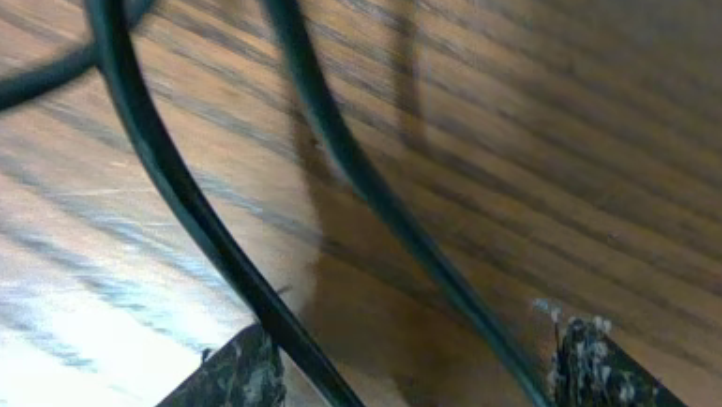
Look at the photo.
Kindly provide the distance between the point at (554, 287) and the point at (162, 392). Report lengths in centimetres. Reply in plain English.

The point at (554, 287) and the point at (162, 392) are 7.9 cm apart.

How much distance separates the camera from the point at (664, 361)? Report lengths in centimetres. Reply in plain English.

From where the picture was taken, the point at (664, 361) is about 12.5 cm away.

What's the depth to the point at (162, 392)? Report lengths in centimetres. Reply in plain English.

In this image, the depth of the point at (162, 392) is roughly 12.0 cm.

How far into the scene is the point at (280, 295), counting from the camera? Report lengths in centimetres. Reply in plain English.

Measured from the camera, the point at (280, 295) is 12.2 cm away.

